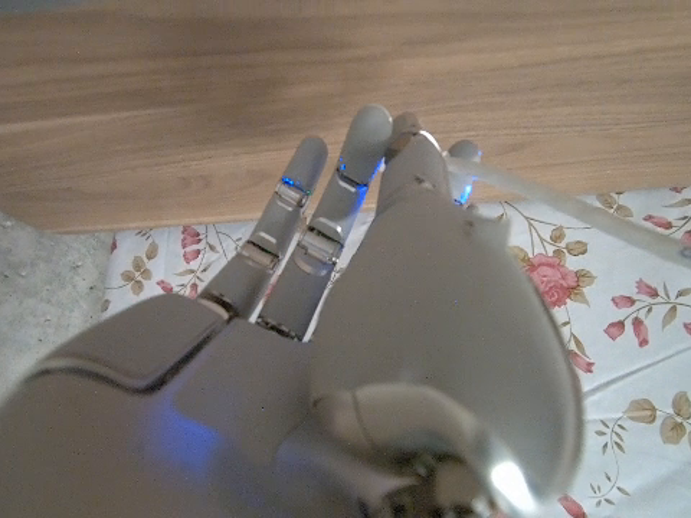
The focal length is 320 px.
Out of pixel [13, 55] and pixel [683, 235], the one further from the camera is pixel [683, 235].
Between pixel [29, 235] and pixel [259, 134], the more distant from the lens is pixel [29, 235].
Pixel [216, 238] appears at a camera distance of 44.5 centimeters.
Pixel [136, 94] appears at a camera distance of 24.1 centimeters.
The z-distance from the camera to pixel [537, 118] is 26.9 centimeters.
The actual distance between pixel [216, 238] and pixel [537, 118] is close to 38.9 centimeters.
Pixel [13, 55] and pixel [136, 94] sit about 7.0 centimeters from each other.
